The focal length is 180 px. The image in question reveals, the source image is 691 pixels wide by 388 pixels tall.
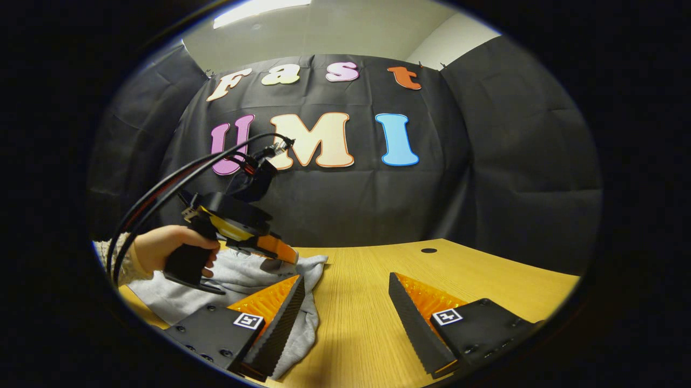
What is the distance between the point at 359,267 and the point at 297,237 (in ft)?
1.177

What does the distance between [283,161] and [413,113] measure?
68.9cm

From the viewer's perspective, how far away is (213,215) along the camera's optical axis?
0.134 meters

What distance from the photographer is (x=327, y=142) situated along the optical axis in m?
0.716

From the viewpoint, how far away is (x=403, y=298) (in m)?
0.101

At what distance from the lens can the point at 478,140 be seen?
69.8 centimetres

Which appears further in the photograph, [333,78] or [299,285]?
[333,78]

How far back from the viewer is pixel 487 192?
0.680 meters

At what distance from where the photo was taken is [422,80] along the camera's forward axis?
0.789 m

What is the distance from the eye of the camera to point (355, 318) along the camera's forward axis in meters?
0.198

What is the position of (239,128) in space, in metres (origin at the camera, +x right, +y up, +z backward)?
(-0.517, 0.369, -0.676)

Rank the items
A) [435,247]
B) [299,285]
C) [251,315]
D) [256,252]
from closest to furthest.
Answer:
[251,315] → [299,285] → [256,252] → [435,247]

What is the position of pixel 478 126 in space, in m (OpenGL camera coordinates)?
(0.730, 0.430, -0.673)

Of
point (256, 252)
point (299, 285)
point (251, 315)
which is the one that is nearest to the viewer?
point (251, 315)

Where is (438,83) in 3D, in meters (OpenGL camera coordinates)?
(0.615, 0.842, -0.797)

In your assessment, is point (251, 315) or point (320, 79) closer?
point (251, 315)

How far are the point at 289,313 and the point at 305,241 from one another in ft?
2.103

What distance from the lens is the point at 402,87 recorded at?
0.773m

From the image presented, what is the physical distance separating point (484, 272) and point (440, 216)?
482mm

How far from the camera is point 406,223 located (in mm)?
723

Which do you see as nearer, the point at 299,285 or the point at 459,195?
the point at 299,285

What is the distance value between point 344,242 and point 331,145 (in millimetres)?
470

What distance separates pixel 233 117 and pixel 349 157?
0.664 m
